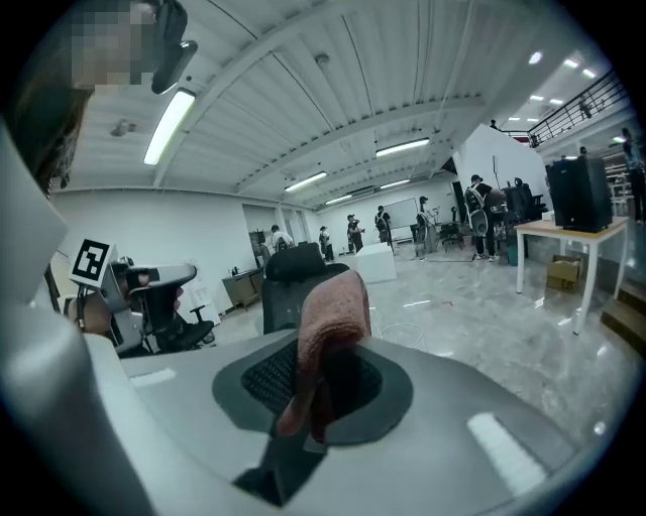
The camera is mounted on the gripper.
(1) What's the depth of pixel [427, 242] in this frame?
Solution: 3.82m
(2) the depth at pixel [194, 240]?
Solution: 2.65m
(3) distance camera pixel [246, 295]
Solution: 3.06m
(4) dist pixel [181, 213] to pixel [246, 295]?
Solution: 2.24m
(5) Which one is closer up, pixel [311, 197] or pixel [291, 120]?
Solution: pixel [291, 120]
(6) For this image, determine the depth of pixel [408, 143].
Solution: 2.50m
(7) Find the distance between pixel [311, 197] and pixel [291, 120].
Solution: 3.44m
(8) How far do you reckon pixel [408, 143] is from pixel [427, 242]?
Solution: 2.67m
